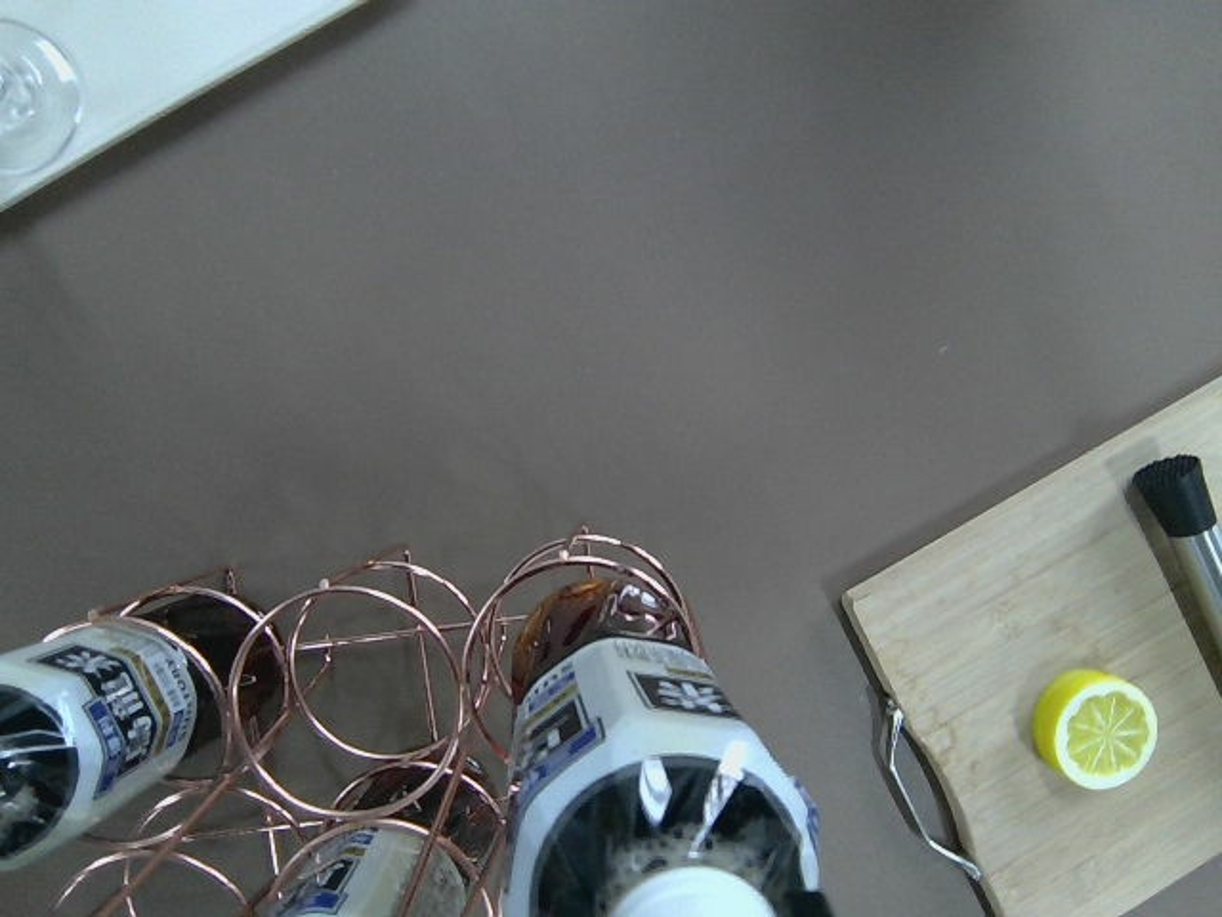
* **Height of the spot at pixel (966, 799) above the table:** 0.6 inches.
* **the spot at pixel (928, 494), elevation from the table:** 0.0 inches.
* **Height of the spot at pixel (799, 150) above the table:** 0.0 inches.
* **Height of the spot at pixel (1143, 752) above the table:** 1.5 inches.
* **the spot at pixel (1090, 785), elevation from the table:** 1.5 inches.
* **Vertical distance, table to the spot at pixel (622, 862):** 11.2 inches.
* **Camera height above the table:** 17.6 inches.
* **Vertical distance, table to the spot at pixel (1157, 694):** 0.7 inches.
